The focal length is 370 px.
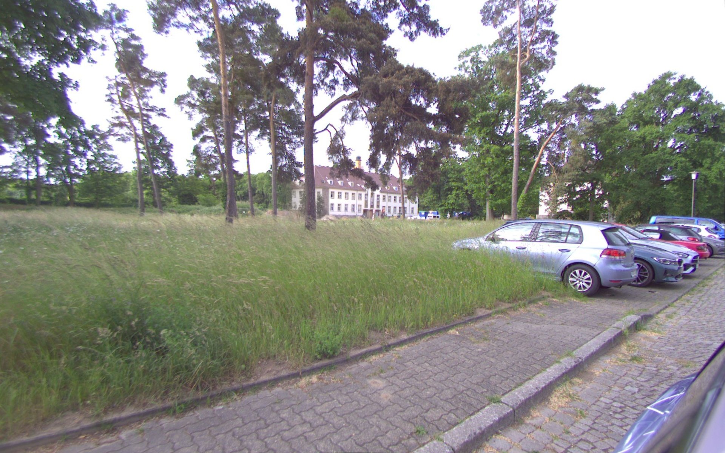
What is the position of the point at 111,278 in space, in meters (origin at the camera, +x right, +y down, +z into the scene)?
(-2.38, 0.52, 3.63)

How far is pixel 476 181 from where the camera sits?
59093 millimetres

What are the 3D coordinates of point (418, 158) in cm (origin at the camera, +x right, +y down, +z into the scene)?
(217, -218, 1328)

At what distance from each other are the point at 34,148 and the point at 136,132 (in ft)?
156

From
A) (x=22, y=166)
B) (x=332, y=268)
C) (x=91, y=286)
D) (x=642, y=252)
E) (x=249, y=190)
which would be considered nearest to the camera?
(x=91, y=286)

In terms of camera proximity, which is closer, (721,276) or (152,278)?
(152,278)

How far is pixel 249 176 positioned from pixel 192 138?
10267mm

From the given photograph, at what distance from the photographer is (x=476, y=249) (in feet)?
22.9

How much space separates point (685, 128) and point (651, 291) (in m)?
75.9

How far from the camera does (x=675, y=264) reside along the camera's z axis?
8570mm

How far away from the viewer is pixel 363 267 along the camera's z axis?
4.85 meters

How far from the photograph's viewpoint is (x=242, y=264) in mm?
4143

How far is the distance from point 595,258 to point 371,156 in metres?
9.83

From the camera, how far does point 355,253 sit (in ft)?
18.9

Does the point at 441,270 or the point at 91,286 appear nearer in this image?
the point at 91,286

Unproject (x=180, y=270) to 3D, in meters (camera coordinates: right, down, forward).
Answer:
(-1.82, 0.48, 3.84)

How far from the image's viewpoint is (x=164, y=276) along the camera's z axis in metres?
3.70

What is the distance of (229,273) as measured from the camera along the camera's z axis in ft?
13.6

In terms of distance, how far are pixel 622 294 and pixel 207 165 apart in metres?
56.0

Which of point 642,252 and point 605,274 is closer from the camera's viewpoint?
point 605,274

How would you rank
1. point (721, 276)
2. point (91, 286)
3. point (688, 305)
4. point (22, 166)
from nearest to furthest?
point (91, 286) → point (688, 305) → point (721, 276) → point (22, 166)

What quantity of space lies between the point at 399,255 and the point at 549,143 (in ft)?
185

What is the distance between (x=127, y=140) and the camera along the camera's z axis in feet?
162
